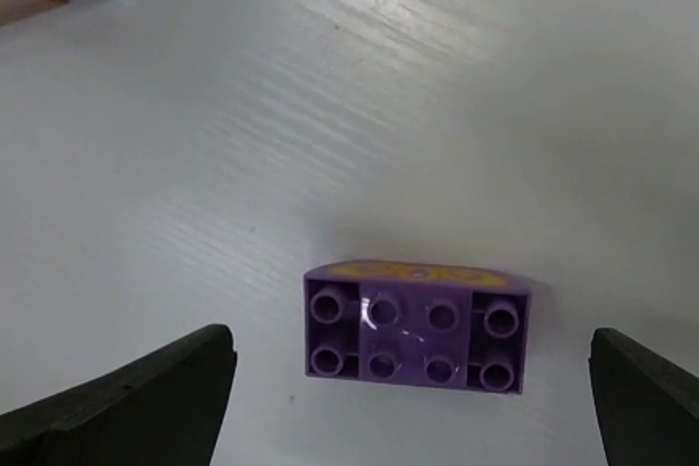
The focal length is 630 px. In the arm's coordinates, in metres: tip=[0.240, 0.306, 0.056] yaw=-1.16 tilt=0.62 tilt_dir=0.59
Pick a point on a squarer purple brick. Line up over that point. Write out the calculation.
Squarer purple brick: at (424, 325)
Where the gripper would land: (420, 315)
Gap right in the image ≈ 0.001 m
Gap up in the image ≈ -0.003 m
Image right, in the arm's axes = (cos(yaw), sin(yaw)) = (cos(-1.16), sin(-1.16)) = (0.399, -0.917)
Image up, in the arm's axes = (-sin(yaw), cos(yaw)) = (0.917, 0.399)
Move = gap right · image right + gap up · image up = 0.001 · (0.399, -0.917) + (-0.003) · (0.917, 0.399) = (-0.002, -0.002) m
New position = tip + move = (0.240, 0.306) + (-0.002, -0.002) = (0.238, 0.304) m
Distance to move = √((-0.002)² + (-0.002)²) = 0.003 m
Lined up before moving (within 0.02 m)? 0.003 < 0.02, so yes
